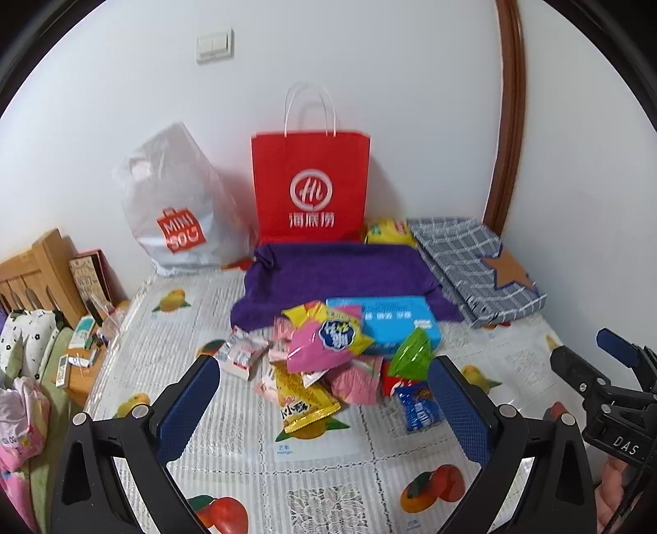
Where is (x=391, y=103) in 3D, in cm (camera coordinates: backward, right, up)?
(-47.7, 16.4, 43.6)

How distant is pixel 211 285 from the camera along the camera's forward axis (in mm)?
476

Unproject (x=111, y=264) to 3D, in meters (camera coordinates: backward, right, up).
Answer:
(-0.613, -0.697, 0.068)

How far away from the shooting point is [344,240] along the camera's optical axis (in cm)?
55.0

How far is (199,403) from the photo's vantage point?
0.276ft

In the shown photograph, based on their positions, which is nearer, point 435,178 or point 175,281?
point 175,281

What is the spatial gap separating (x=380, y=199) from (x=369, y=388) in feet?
1.655

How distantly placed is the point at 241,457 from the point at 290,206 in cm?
44.7

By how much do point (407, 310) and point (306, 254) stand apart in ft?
0.903

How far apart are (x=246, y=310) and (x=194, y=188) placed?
9.43 inches

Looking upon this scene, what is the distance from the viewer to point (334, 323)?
25.8 cm

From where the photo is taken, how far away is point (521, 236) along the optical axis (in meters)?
0.572

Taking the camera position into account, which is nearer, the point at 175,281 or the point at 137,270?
the point at 175,281

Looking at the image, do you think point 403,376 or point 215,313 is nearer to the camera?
point 403,376

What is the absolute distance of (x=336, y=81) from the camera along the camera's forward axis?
43.6 centimetres

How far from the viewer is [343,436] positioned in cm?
25.5

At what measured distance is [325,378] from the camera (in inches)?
11.05

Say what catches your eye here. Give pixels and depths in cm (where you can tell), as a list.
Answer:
- white plastic bag [177, 206]: 39.7 cm
- wooden bedside [37, 271]
- red paper bag [310, 185]: 47.2 cm
- fruit-print tablecloth [320, 448]: 24.2 cm
- light-blue box [394, 325]: 32.4 cm
- yellow packet [302, 401]: 25.4 cm
